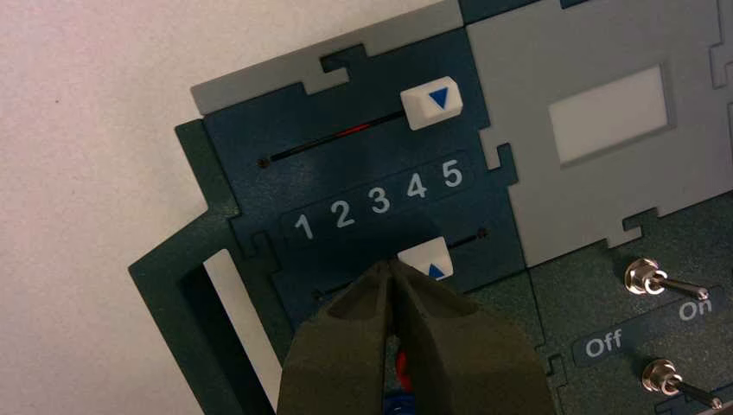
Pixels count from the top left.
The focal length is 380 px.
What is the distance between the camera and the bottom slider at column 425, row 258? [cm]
Roughly 14.5 centimeters from the viewpoint.
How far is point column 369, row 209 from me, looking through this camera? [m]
0.143 meters, roughly.
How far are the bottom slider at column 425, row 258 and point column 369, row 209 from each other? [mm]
Around 29 millimeters.
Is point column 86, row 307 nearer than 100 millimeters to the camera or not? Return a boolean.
false
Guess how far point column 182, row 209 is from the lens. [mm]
Point column 182, row 209 sits about 219 millimeters away.
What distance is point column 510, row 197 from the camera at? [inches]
It's about 5.9 inches away.
